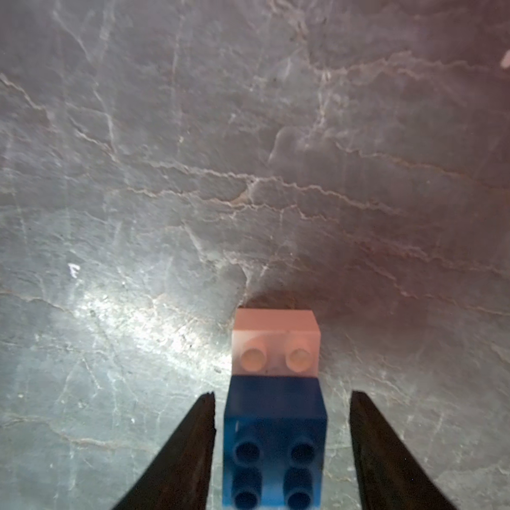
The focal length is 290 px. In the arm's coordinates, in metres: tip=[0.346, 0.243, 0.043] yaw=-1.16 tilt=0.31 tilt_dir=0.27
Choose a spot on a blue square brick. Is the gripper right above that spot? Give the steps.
Blue square brick: at (273, 409)
Where the gripper would land: (280, 413)
Offset right in the picture ≈ -0.002 m
Offset up in the picture ≈ 0.004 m
Picture right, in the arm's axes = (cos(yaw), sin(yaw)) = (cos(-1.16), sin(-1.16)) = (0.399, -0.917)
Picture up, in the arm's axes = (-sin(yaw), cos(yaw)) = (0.917, 0.399)
Move = offset right × picture right + offset up × picture up = -0.002 × (0.399, -0.917) + 0.004 × (0.917, 0.399) = (0.003, 0.003) m
Goal = tip + move = (0.346, 0.243) + (0.003, 0.003) = (0.349, 0.246) m
Length of the move = √(0.003² + 0.003²) = 0.004 m
Lined up (within 0.02 m)? 0.004 < 0.02, so yes
